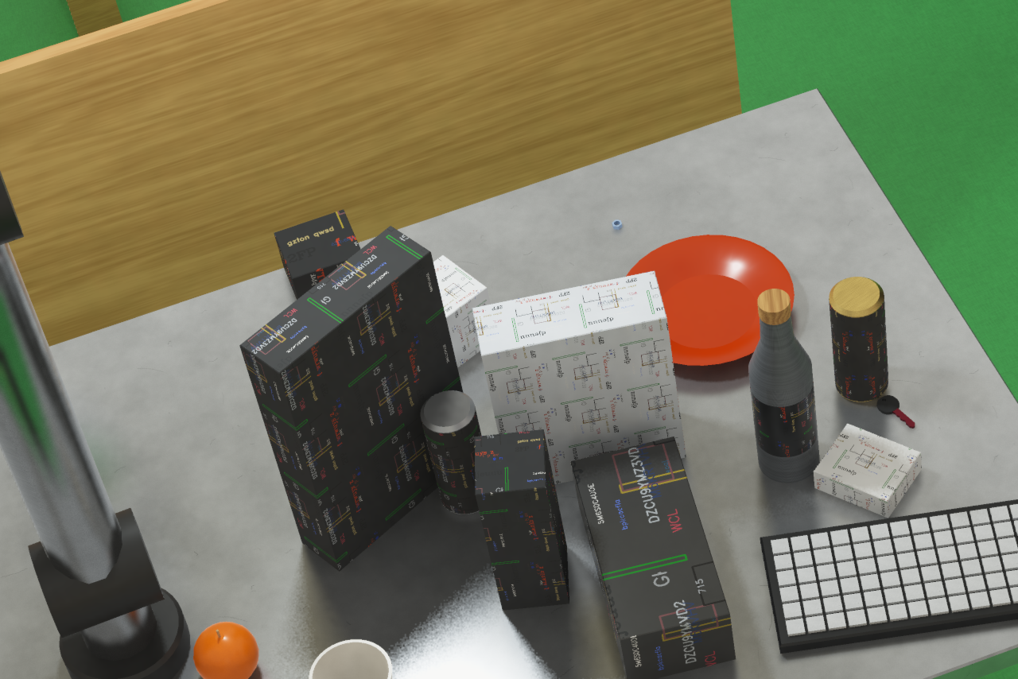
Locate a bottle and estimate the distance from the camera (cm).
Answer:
[782, 395], 253.5 cm

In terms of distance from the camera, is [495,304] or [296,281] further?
[296,281]

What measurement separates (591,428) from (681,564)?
191 mm

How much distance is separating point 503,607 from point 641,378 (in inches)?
10.00

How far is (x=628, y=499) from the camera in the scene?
255.2cm

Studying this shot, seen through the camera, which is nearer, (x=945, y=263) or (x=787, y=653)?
(x=787, y=653)

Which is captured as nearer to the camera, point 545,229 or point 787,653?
point 787,653

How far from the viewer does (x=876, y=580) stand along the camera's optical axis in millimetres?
2519

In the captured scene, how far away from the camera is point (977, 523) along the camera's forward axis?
254.7cm

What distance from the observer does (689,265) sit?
283.2cm

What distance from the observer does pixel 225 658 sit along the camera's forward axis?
252.1 centimetres

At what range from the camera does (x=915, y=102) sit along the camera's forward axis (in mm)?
4311

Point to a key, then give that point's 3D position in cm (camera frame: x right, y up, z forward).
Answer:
[893, 408], at (38.0, -6.8, 267.2)

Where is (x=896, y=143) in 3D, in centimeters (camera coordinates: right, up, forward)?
(61.1, 30.9, 425.5)

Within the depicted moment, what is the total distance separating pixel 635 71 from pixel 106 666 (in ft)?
3.741

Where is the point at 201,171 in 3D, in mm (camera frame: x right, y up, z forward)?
(-366, 200, 3215)

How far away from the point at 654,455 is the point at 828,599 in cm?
21.7

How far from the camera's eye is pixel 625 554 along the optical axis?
250.9 cm

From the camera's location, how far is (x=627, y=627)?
245.3 cm
